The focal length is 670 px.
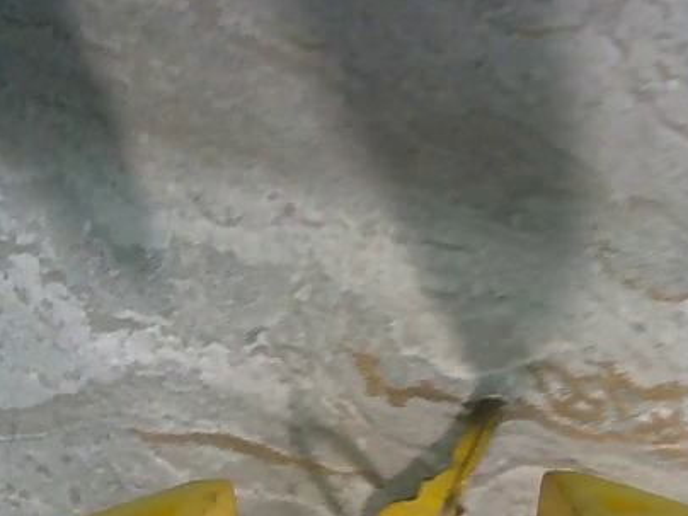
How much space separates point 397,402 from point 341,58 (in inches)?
2.07

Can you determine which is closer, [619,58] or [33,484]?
[619,58]

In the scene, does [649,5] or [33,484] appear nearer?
[649,5]

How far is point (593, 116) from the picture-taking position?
0.091 metres

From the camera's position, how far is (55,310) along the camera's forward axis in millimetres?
113

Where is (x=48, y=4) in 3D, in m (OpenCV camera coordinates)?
(-0.046, -0.040, 0.106)

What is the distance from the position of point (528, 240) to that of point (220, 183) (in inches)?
1.87

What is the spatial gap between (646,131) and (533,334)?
0.033 metres

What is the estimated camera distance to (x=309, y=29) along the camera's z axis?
98 mm

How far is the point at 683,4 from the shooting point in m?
0.087

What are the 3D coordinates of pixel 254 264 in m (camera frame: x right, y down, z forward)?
(-0.014, 0.001, 0.105)

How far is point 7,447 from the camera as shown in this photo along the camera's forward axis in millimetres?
119

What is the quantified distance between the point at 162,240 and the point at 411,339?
0.042 meters

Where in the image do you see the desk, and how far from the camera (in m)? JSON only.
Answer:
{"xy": [653, 87], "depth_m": 0.089}

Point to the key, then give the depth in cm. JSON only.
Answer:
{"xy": [435, 503], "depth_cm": 10.1}

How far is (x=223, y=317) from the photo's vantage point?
0.351 ft

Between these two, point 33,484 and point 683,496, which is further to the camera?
point 33,484

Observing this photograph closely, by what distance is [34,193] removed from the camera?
0.111 m

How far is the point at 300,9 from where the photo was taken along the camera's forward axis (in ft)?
0.320
